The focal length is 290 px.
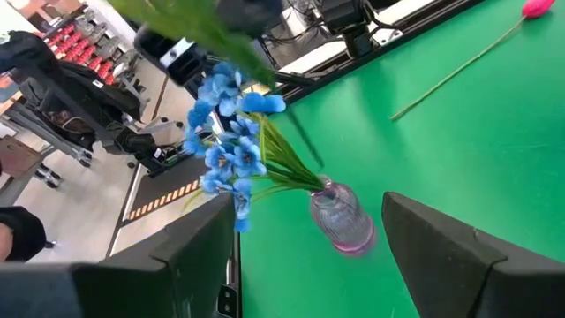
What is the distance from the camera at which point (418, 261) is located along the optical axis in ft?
0.270

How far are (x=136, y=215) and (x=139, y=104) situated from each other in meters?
1.053

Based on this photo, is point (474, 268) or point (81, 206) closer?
point (474, 268)

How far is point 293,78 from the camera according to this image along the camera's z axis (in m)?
0.676

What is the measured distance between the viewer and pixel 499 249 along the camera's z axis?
2.46 inches

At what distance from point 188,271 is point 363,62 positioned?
662 mm

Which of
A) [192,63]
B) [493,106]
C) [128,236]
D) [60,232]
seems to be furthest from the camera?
[60,232]

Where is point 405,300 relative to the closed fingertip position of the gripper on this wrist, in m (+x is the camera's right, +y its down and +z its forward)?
(0.130, 0.146, 0.214)

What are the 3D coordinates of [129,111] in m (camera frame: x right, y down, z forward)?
(-1.429, -0.416, 2.663)

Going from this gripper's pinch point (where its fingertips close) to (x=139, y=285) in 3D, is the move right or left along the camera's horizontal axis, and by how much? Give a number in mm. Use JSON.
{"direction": "left", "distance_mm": 34}

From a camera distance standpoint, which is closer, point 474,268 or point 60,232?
point 474,268

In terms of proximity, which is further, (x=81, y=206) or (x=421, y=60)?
(x=81, y=206)

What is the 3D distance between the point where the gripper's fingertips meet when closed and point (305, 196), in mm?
387

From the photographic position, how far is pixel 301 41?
238.9cm

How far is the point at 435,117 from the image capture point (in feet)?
1.513

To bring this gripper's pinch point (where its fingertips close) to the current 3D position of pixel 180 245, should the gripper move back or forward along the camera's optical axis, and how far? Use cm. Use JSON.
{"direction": "back", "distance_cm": 4.5}

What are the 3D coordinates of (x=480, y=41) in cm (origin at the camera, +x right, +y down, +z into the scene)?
(36.3, -20.9, 51.8)

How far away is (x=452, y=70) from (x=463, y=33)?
4.26 inches

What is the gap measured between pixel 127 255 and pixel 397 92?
561 mm

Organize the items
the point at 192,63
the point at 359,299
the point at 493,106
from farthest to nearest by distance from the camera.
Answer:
the point at 493,106
the point at 359,299
the point at 192,63

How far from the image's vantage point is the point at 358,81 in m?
0.620

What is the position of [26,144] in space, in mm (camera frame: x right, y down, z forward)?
(-3231, -149, 3590)

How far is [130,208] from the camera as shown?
2.667 m

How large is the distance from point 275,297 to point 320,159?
24.5 centimetres

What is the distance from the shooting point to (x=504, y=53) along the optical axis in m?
0.474

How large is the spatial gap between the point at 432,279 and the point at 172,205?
247.0cm

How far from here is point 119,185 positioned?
310.7 centimetres
